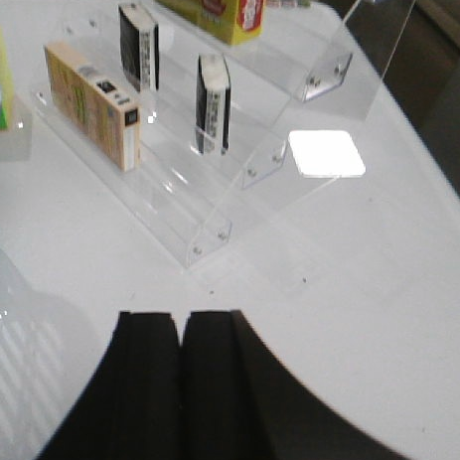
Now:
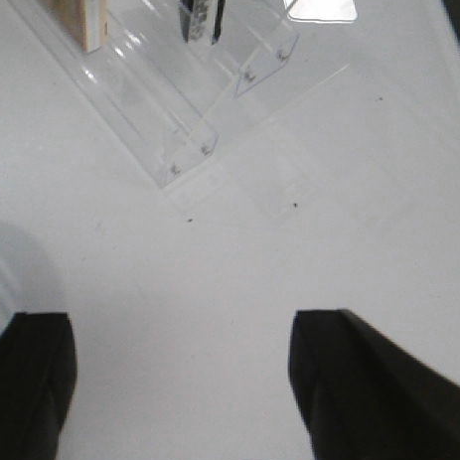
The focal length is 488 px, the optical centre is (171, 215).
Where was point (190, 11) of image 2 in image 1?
[203, 130]
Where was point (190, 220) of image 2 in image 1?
[211, 292]
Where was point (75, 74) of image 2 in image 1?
[114, 187]
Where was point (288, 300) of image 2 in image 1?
[303, 357]
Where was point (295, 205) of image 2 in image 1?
[304, 280]
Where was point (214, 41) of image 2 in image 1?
[223, 152]
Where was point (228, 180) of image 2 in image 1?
[242, 261]
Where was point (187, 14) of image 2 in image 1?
[201, 133]
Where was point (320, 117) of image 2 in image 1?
[318, 214]
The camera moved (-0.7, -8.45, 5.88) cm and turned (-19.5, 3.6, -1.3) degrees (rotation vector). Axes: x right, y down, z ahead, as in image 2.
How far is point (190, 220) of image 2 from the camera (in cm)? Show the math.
Match in image 1: (211, 292)
Lens distortion: small
Without the rotation = (211, 292) rotated by (19.5, -3.6, 1.3) degrees = (180, 125)
Parallax in y = 125 - 220 = -95 px
Pixels from centre = 125 - 215 = -90 px
Depth = (focal length · move down - pixels from centre · move ahead) / parallax = (488 · (-8.45) - (-90) · 5.88) / (-95) = (-4123.6 - (-529.2)) / (-95) = -3594.4 / (-95) = 37.8 cm
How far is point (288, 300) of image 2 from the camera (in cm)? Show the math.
Match in image 1: (303, 357)
Lens distortion: small
Without the rotation = (303, 357) rotated by (19.5, -3.6, 1.3) degrees = (265, 189)
Parallax in y = 189 - 300 = -111 px
Pixels from centre = 189 - 215 = -26 px
Depth = (focal length · move down - pixels from centre · move ahead) / parallax = (488 · (-8.45) - (-26) · 5.88) / (-111) = (-4123.6 - (-152.88)) / (-111) = -3970.72 / (-111) = 35.8 cm
